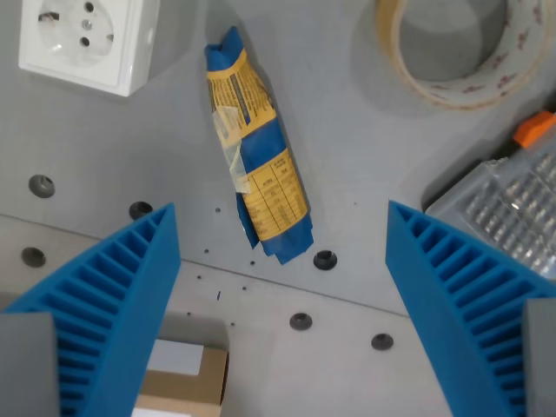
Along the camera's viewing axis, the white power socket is 29.5 cm out.
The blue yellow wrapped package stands 3.6 cm high.
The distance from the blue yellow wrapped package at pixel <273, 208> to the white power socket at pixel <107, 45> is 13.8 cm.
